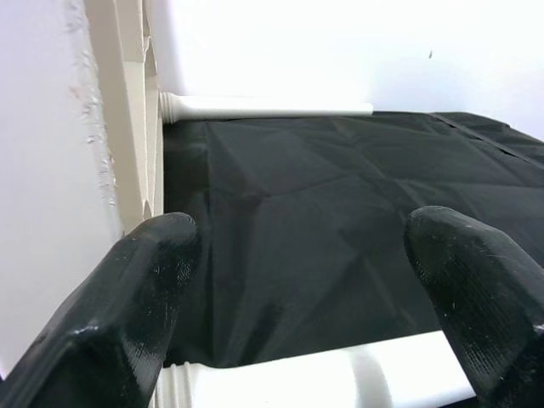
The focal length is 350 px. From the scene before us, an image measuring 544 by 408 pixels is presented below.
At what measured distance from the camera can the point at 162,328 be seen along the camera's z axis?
0.071m

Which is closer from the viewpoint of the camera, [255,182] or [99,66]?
[99,66]

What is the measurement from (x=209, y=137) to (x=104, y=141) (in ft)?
1.302

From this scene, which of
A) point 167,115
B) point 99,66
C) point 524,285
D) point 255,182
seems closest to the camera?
point 524,285

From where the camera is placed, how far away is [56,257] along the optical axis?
0.096 m

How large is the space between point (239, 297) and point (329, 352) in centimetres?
6.4

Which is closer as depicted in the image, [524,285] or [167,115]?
[524,285]

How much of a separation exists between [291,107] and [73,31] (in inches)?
21.28

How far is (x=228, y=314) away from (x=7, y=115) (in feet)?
0.476

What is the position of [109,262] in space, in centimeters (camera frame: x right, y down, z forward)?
(-3.2, 1.1, 6.7)

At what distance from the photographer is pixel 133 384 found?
6.3cm

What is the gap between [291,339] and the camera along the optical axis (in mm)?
178

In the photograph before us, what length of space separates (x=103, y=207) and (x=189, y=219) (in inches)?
0.98

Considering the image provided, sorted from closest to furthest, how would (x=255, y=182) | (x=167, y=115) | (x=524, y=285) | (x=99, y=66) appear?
1. (x=524, y=285)
2. (x=99, y=66)
3. (x=255, y=182)
4. (x=167, y=115)

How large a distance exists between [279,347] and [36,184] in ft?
0.429

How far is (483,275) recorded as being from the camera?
0.067 meters

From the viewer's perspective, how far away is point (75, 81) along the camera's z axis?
3.15 inches

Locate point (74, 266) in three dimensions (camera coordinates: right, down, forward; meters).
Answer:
(-0.058, 0.017, 0.098)

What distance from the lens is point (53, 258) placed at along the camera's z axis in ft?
0.316

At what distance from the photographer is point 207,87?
560 millimetres

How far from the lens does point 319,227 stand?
0.282 meters

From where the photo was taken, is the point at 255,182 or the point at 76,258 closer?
the point at 76,258

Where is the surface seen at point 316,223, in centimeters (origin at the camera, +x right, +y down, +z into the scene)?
(3.4, 1.5, 28.7)
